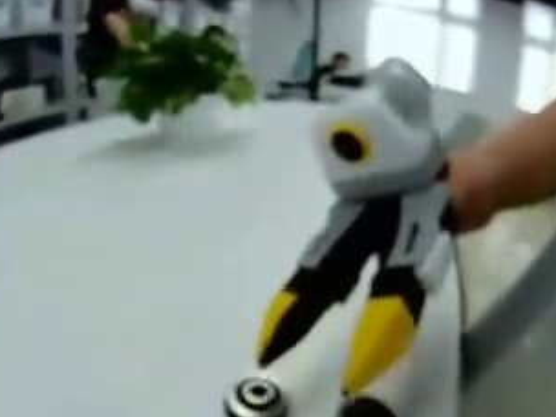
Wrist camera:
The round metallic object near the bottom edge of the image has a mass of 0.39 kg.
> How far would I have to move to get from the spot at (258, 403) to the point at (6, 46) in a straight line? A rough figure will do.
286 cm
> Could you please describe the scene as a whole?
The scene is a bright indoor room with a large white table, on which a leafy green plant in a white pot stands. A grey device with black and yellow jaws is on the right beside a person's arm, and a round metallic object lies near the bottom edge. Shelves, people and bright windows appear blurred in the background.
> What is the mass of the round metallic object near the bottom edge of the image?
The round metallic object has a mass of 0.39 kg.
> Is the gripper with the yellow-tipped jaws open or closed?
It is open.
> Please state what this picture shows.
The picture shows a grey, black and yellow gripping device, with a person's arm beside it, above a white table on which a round metallic object rests.
